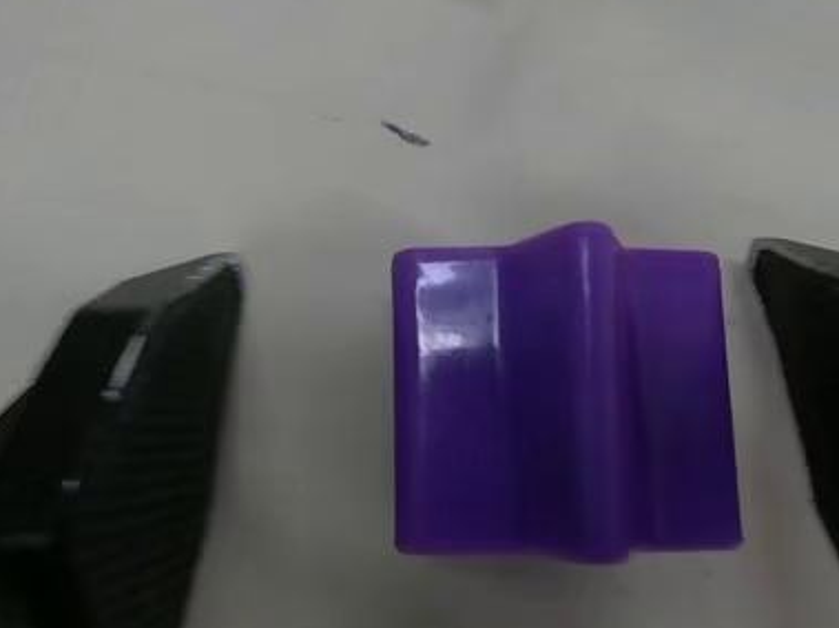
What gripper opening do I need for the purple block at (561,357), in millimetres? 33
